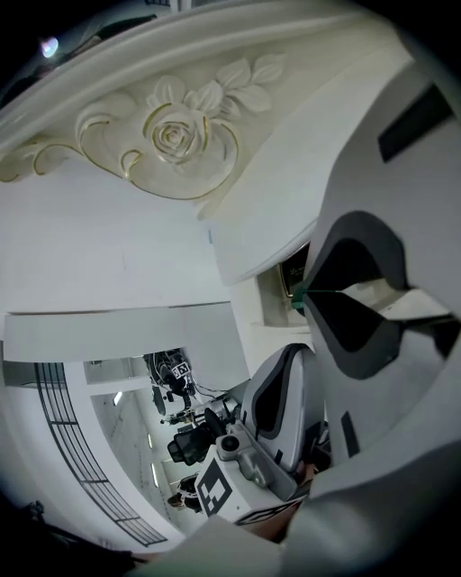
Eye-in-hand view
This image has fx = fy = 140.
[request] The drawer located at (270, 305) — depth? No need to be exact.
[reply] 0.18 m
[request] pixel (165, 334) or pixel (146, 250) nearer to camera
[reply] pixel (146, 250)
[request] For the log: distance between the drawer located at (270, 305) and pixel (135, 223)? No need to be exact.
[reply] 0.28 m
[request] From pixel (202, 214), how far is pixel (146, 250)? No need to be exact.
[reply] 0.19 m
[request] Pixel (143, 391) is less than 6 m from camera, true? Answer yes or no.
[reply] yes
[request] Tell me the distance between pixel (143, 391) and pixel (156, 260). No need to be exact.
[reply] 4.71 m
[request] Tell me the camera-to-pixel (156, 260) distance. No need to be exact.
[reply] 0.34 m
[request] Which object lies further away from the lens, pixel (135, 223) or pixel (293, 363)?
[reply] pixel (135, 223)
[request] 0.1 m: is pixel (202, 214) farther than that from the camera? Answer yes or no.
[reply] yes
